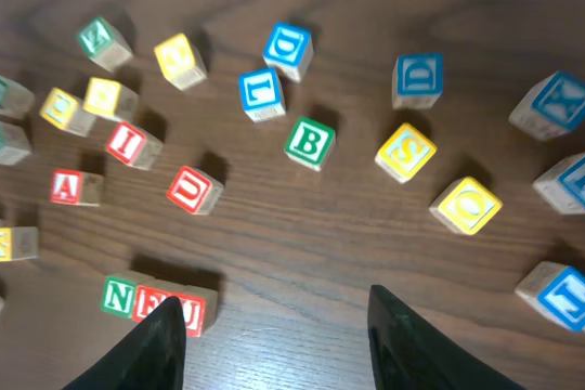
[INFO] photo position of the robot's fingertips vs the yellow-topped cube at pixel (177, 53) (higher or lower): lower
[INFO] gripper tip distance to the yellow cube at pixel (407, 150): 19.5 cm
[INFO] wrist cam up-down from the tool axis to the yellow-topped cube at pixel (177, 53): up by 5.6 cm
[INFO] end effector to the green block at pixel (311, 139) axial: 18.5 cm
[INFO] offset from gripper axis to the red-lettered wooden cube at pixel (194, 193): left by 5.9 cm, then down by 4.6 cm
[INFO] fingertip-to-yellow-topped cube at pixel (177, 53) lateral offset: left by 7.6 cm
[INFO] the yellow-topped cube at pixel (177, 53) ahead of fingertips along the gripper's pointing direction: 24.3 cm
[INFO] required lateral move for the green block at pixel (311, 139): right
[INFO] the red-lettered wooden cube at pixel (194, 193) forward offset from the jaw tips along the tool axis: 18.3 cm
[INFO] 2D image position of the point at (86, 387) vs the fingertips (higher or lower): lower
